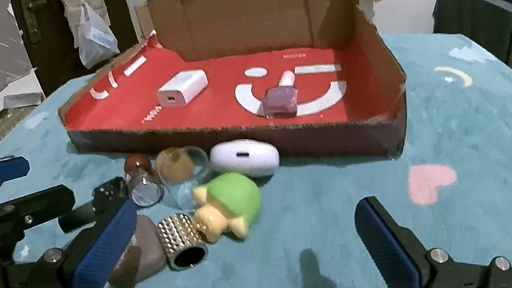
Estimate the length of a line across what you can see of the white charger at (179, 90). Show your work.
Physical size ≈ 7.2 cm
Opposite edges: (161, 106), (203, 71)
Apparent size = √((203 - 161)² + (106 - 71)²) = 55 px
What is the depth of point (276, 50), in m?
0.425
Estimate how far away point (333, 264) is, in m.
0.134
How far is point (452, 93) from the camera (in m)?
0.244
